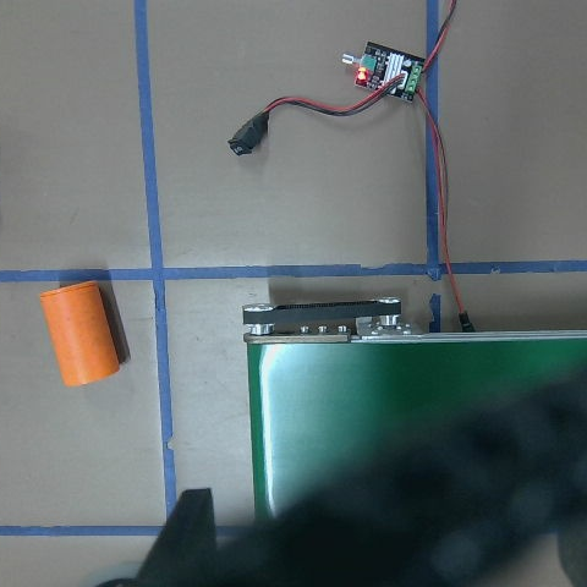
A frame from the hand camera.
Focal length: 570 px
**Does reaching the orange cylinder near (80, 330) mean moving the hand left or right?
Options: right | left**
left

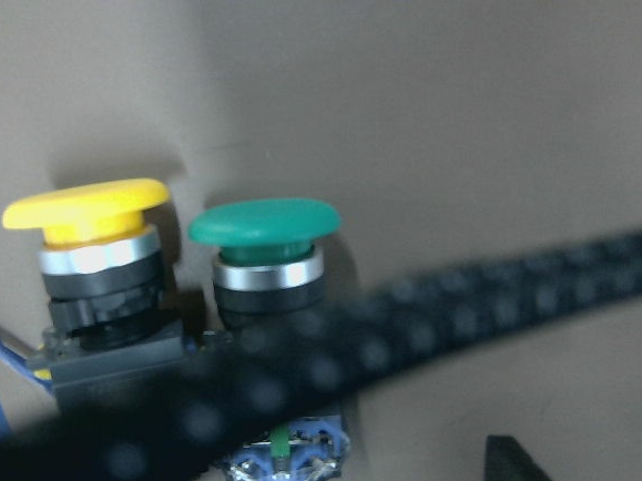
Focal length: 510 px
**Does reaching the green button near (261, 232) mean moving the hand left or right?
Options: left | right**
left

